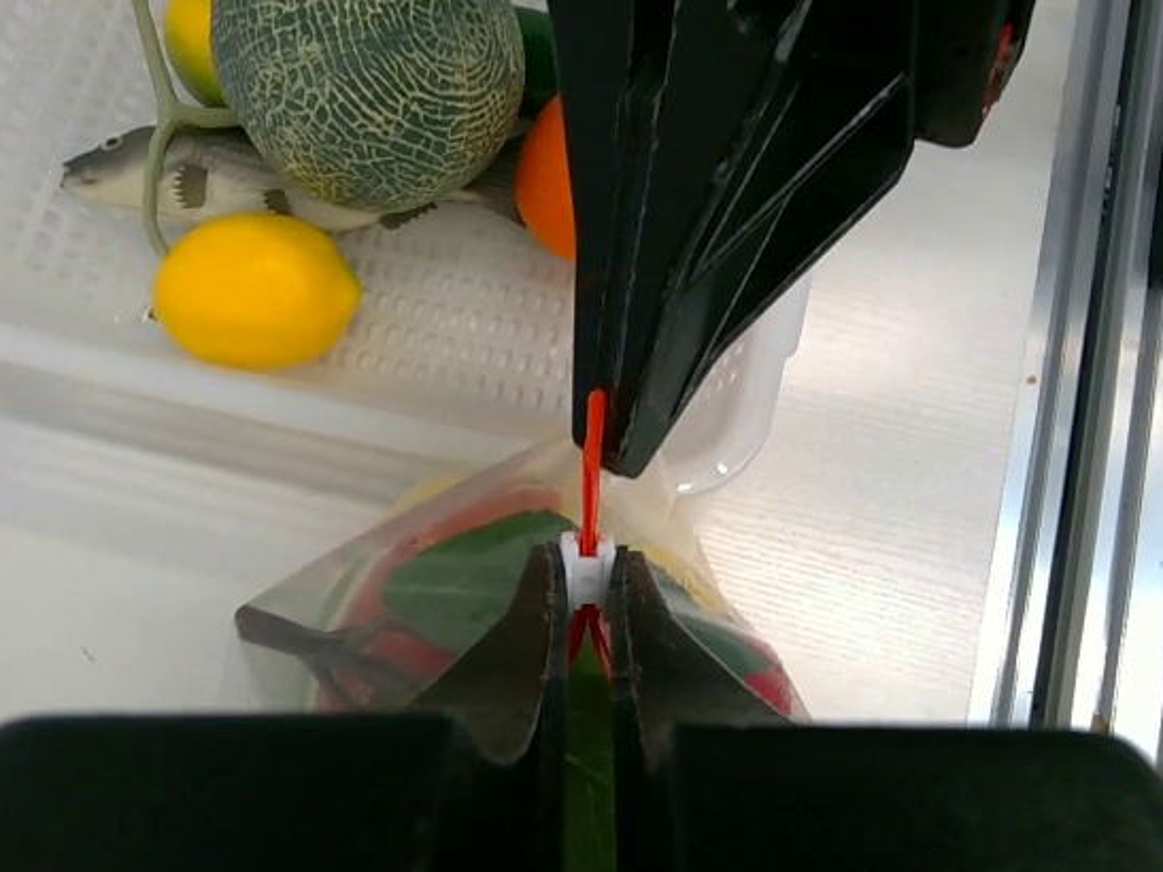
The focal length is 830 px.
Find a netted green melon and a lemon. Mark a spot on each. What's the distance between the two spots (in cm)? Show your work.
Netted green melon: pixel (368, 64), depth ≈ 28.6 cm
Lemon: pixel (256, 290), depth ≈ 33.9 cm
Offset in the image plane ≈ 9.1 cm
Depth offset = 33.9 - 28.6 = 5.3 cm
Straight-line distance = √(offset in the image plane² + depth offset²) = √(9.1² + 5.3²) = 10.5 cm
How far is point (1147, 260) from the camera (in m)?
0.406
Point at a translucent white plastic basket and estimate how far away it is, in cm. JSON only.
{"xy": [449, 369], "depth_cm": 39.3}
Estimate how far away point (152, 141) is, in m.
0.360
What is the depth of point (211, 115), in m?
0.371
